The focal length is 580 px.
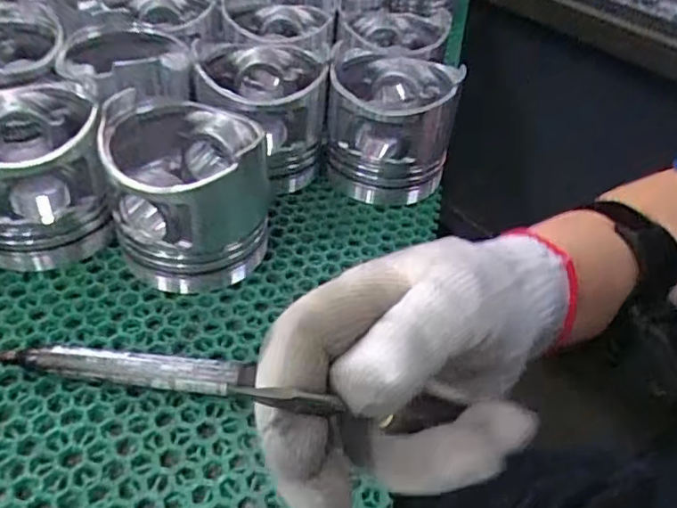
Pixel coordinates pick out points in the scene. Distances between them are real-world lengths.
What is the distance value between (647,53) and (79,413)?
1096 mm

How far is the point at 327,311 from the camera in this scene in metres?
0.191

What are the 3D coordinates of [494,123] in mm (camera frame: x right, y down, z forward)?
(234, -195, 870)

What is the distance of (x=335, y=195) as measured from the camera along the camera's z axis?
418 mm

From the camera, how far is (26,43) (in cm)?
42.5

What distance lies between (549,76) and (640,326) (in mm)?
691

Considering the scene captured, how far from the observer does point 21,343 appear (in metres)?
0.305

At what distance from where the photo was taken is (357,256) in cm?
38.1

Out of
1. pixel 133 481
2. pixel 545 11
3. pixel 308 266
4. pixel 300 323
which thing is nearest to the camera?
pixel 300 323

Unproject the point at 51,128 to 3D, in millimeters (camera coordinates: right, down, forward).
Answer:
(-176, -77, 356)

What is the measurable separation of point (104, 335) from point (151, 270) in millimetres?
43

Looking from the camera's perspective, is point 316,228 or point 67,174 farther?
point 316,228

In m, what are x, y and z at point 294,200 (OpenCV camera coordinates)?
(-0.031, -0.038, 0.415)

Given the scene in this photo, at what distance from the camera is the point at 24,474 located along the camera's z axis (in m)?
0.255

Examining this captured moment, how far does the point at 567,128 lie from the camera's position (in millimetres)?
988

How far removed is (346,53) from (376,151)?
0.231 feet

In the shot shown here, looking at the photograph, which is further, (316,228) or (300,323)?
(316,228)

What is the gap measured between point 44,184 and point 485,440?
0.852 feet

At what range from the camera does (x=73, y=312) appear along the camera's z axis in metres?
0.325

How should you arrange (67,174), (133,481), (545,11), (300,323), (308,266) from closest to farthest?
(300,323) → (133,481) → (67,174) → (308,266) → (545,11)

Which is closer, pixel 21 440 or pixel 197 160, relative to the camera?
pixel 21 440

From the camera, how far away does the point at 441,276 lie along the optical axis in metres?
0.197

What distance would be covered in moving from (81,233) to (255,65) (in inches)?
6.77
